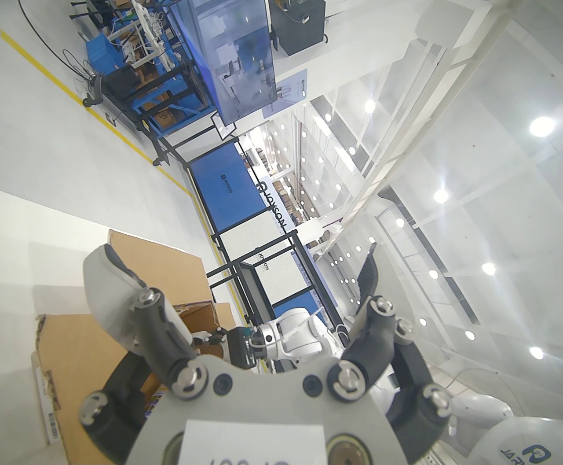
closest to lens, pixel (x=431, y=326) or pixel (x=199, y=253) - Pixel (x=199, y=253)
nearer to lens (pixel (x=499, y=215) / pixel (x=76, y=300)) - Pixel (x=76, y=300)
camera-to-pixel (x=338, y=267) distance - 18.9 ft
